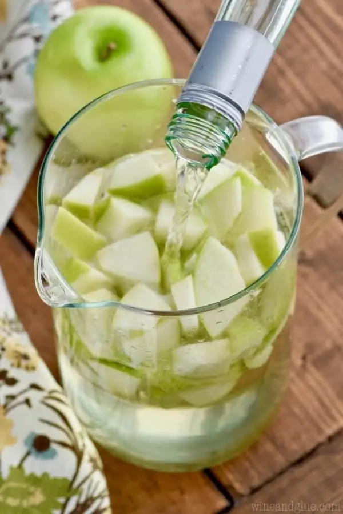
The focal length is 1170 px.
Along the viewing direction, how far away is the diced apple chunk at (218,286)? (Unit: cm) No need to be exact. 54 cm
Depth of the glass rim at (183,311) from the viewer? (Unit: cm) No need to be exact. 49 cm
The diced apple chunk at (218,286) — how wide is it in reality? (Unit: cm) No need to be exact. 2 cm
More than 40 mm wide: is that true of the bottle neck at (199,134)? No
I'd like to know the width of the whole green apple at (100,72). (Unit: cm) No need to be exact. 8 cm
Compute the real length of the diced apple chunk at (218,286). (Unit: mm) 44 mm
